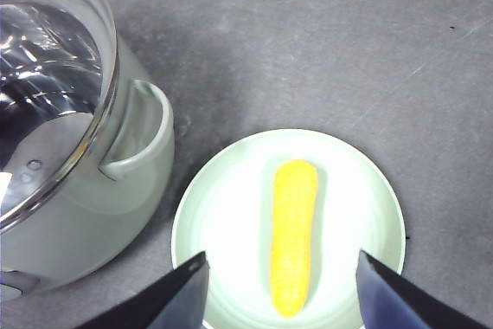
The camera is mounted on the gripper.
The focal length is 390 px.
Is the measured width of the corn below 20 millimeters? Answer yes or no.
No

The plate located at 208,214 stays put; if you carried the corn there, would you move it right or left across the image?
Left

